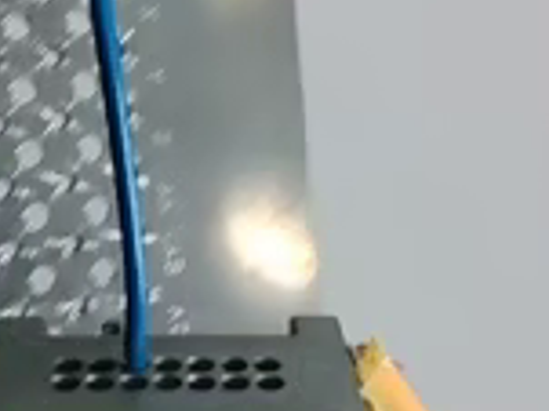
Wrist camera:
Q1. Please tell me the depth of the surface at (1,129) as seen from the camera.
A1. about 338 mm

Q2. What distance is the surface at (234,263) from the camera at?
A2. about 360 mm

Q3. Range to the surface at (209,241)?
A3. about 357 mm

